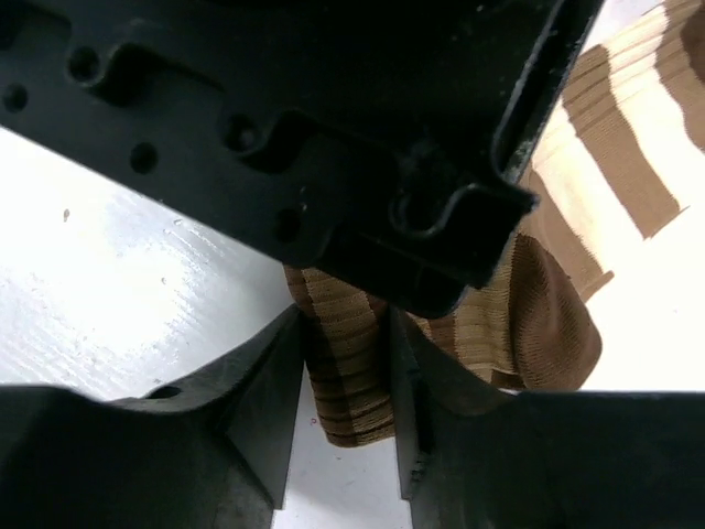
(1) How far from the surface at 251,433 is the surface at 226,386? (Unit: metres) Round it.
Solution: 0.01 meters.
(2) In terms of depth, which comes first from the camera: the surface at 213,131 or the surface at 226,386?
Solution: The surface at 213,131.
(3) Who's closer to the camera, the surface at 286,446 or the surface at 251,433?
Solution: The surface at 251,433.
